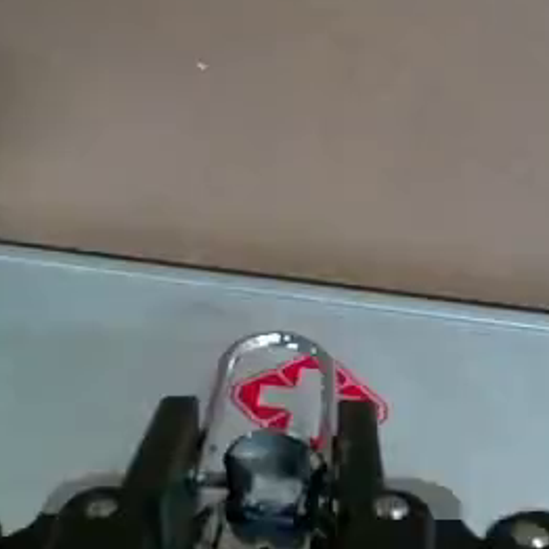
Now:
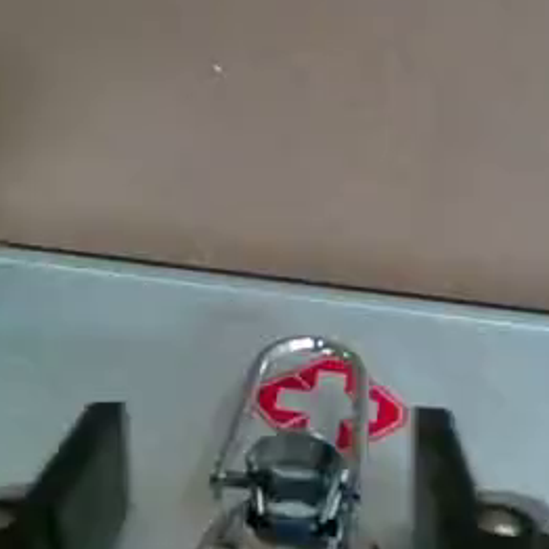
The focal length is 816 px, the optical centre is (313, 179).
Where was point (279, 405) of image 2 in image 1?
[262, 402]
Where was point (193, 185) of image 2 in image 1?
[179, 183]
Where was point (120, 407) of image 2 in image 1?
on the gripper
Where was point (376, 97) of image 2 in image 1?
[358, 96]
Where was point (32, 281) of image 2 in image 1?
[18, 278]
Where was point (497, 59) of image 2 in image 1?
[478, 60]
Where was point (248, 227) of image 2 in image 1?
[233, 224]
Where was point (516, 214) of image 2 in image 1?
[498, 213]
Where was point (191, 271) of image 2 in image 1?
[177, 268]
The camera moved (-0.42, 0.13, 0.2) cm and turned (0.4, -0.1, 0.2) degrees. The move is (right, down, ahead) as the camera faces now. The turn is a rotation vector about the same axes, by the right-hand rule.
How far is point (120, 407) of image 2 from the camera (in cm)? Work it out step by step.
In image 1: it moves with the camera, so can't triangulate
Depth by eye ≈ 14.7 cm
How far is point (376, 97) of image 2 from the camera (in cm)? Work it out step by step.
In image 1: (358, 96)
Lens distortion: small
With the camera's turn undone = (358, 96) rotated by (-0.4, 0.1, -0.2) degrees = (359, 102)
Shift in x = 359 - 376 = -17 px
Pixels from centre = 359 - 313 = 46 px
Depth = (focal length · move right - pixels from centre · move ahead) / shift = (816 · (-0.42) - 46 · 0.2) / (-17) = (-342.72 - 9.2) / (-17) = -351.92 / (-17) = 20.7 cm
